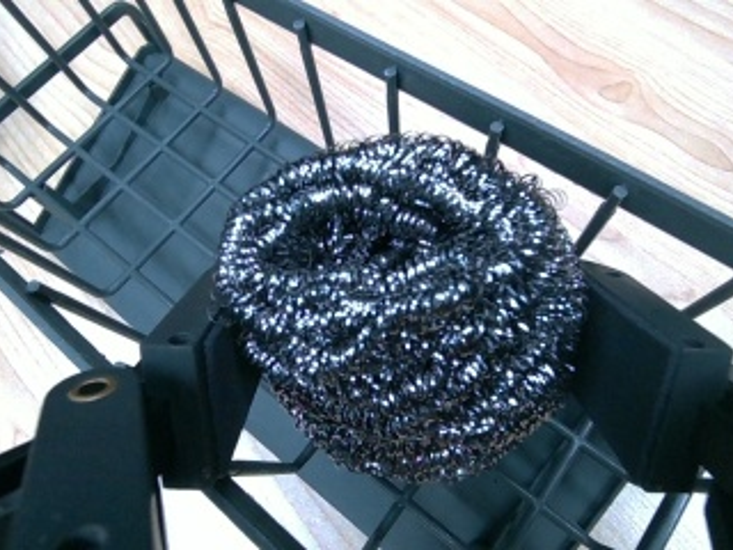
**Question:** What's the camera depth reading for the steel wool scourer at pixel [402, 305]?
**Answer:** 7.3 cm

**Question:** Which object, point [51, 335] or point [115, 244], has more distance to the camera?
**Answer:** point [115, 244]

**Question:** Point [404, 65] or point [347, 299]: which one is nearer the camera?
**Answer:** point [347, 299]

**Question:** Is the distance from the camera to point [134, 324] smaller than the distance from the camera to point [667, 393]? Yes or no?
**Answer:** no

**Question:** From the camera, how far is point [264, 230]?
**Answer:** 8.6 cm

